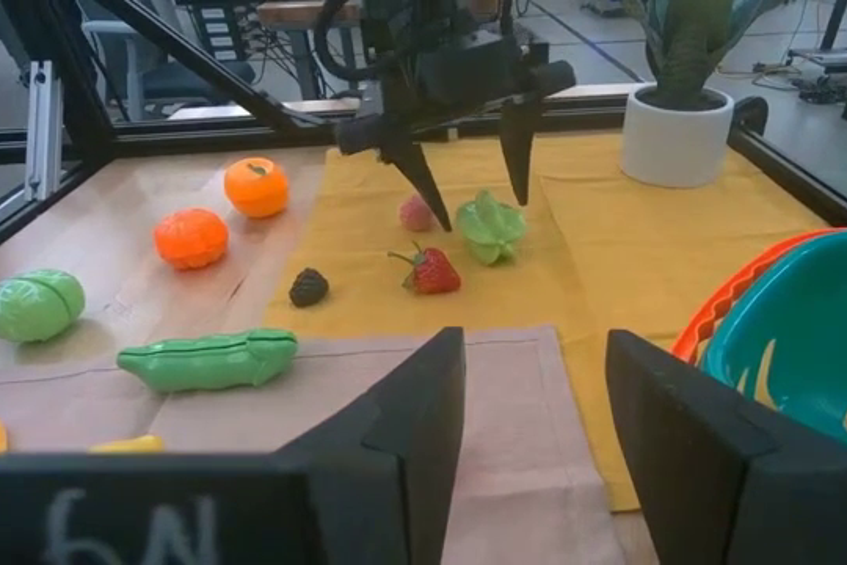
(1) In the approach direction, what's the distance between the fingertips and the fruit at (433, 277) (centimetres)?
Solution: 23.6 cm
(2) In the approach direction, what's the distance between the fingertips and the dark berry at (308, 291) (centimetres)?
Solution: 23.3 cm
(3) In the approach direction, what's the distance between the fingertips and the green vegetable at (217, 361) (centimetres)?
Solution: 15.3 cm
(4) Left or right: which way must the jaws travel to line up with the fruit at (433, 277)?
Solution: Left
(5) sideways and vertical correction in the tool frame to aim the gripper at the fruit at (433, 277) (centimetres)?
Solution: 4.6 cm left and 6.5 cm down
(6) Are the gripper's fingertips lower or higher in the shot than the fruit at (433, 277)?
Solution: Lower
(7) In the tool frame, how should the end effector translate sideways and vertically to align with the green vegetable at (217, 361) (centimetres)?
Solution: 15.9 cm left and 8.5 cm down
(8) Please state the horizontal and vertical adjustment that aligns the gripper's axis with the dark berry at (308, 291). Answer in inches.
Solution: 5.2 in left and 2.9 in down
